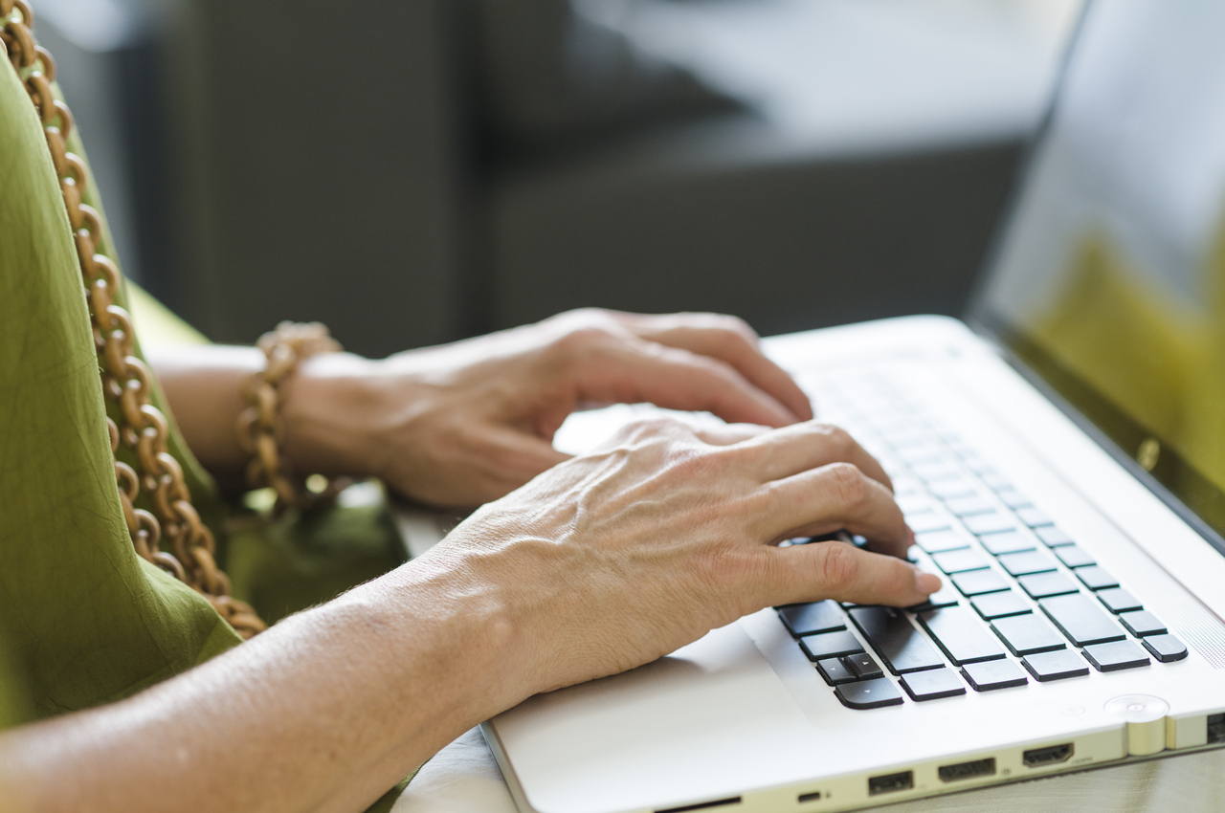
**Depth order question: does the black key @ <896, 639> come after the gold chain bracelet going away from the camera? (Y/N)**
N

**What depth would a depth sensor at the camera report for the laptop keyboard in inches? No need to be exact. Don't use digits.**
Twenty-one inches

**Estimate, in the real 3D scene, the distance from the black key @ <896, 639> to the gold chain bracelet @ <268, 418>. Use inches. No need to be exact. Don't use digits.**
Ten inches

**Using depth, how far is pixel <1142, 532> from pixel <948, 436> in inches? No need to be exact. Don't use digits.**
Four inches

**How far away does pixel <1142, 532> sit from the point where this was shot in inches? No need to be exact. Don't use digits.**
Twenty-two inches

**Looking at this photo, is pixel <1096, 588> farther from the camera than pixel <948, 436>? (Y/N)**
N

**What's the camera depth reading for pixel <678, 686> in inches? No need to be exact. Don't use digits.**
Nineteen inches

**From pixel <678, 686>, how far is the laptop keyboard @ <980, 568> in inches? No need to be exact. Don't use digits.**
Four inches

